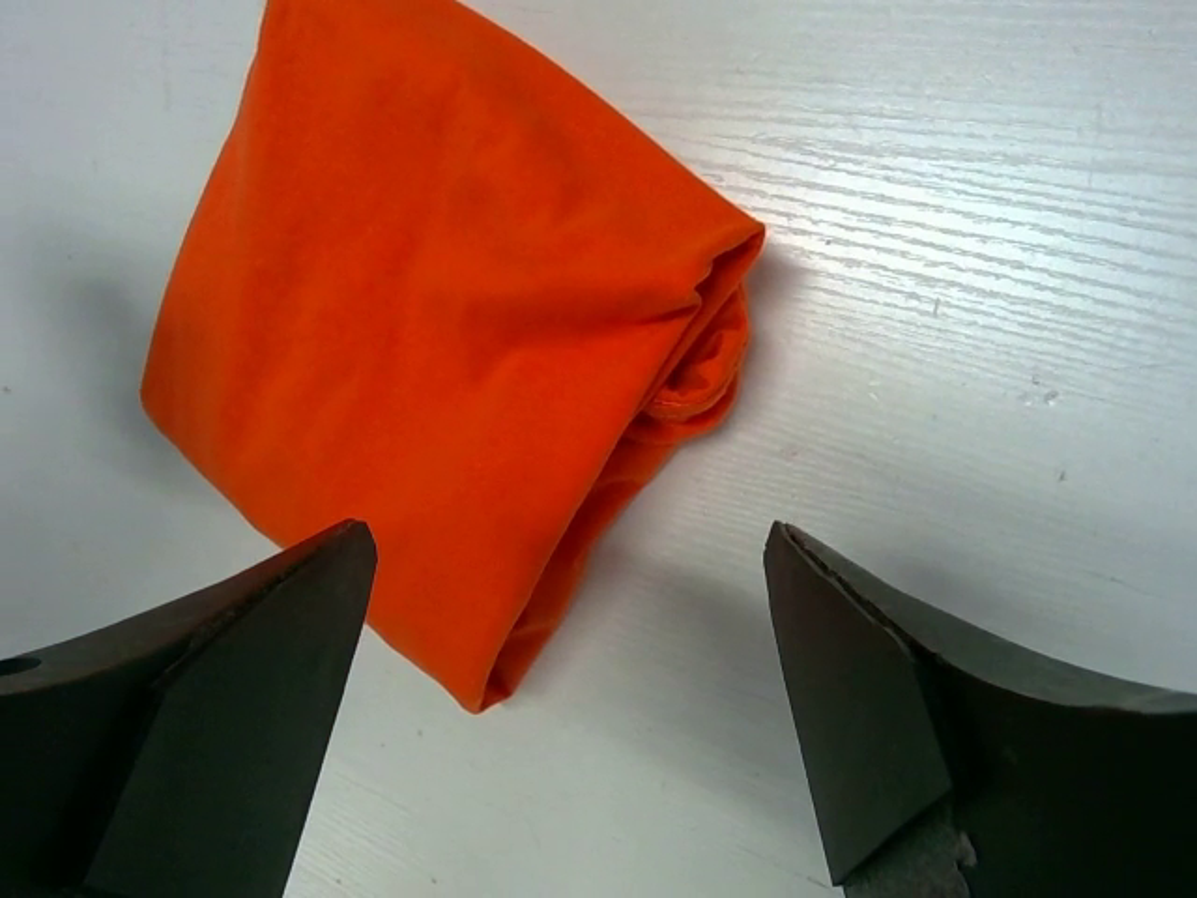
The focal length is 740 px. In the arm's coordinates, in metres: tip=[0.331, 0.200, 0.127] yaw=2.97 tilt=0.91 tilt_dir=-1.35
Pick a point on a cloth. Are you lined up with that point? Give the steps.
Cloth: at (455, 313)
Where the gripper would land if lowered vertically: (724, 488)
Error right in the picture ≈ -0.083 m
Error up in the picture ≈ 0.059 m
Picture right, in the arm's axes = (cos(yaw), sin(yaw)) = (cos(2.97), sin(2.97)) = (-0.985, 0.171)
Picture up, in the arm's axes = (-sin(yaw), cos(yaw)) = (-0.171, -0.985)
Move = error right × picture right + error up × picture up = -0.083 × (-0.985, 0.171) + 0.059 × (-0.171, -0.985) = (0.072, -0.072) m
Goal = tip + move = (0.331, 0.200) + (0.072, -0.072) = (0.403, 0.128) m
Distance to move = √(0.072² + (-0.072)²) = 0.102 m
Lined up (within 0.02 m)? 0.102 ≥ 0.02, so no
